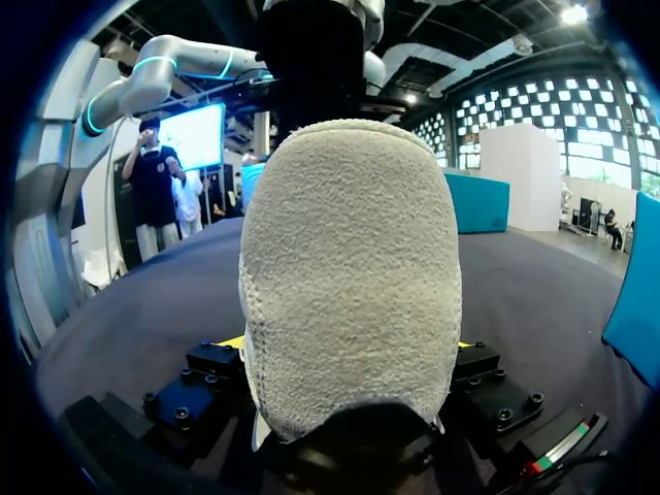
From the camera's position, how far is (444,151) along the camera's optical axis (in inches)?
219.57

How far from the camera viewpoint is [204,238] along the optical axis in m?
0.512

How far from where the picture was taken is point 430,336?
5.1 cm

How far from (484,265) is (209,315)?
1.173 ft

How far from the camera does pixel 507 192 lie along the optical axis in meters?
0.458

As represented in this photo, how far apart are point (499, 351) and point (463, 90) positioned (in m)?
7.031

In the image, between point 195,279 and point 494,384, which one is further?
point 195,279

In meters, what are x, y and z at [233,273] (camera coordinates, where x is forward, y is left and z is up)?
(0.278, 0.156, -0.029)

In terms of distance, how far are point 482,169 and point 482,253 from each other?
5718mm

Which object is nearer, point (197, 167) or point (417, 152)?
point (417, 152)

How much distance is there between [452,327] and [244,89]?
5.914 metres

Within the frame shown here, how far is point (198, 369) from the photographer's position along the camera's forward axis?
6.1 cm

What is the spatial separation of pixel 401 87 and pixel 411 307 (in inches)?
264.31

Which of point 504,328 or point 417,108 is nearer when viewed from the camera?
point 504,328

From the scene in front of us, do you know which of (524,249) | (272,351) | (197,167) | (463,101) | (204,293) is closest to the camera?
(272,351)

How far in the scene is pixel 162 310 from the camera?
0.174 metres

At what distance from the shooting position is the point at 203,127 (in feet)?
4.926

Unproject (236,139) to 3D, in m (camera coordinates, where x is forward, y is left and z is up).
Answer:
(5.020, 3.062, 3.235)

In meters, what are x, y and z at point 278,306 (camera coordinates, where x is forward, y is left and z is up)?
(0.051, 0.016, -0.013)

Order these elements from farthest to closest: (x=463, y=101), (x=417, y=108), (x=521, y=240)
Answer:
(x=417, y=108), (x=463, y=101), (x=521, y=240)

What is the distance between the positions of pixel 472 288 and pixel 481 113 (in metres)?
6.312

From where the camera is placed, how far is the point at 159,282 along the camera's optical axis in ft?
0.802

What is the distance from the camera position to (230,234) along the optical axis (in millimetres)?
538
